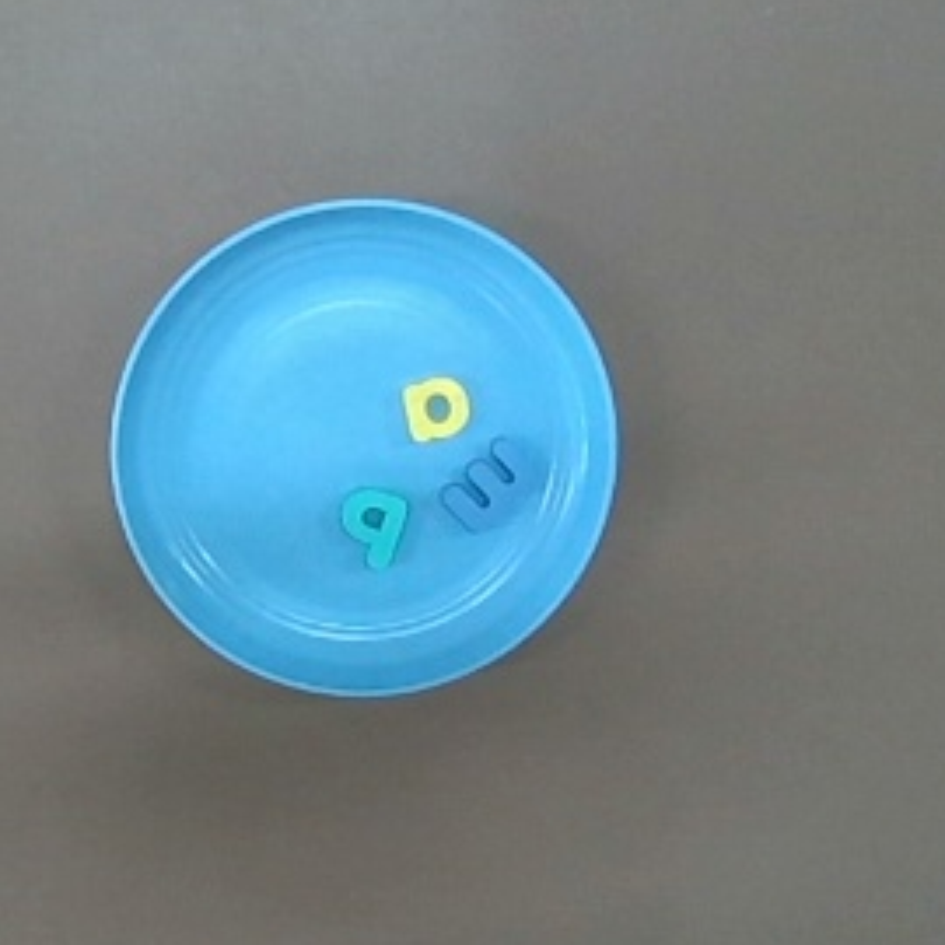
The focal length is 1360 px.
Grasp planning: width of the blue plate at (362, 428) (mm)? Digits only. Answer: 195
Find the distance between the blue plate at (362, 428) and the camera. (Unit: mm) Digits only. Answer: 543
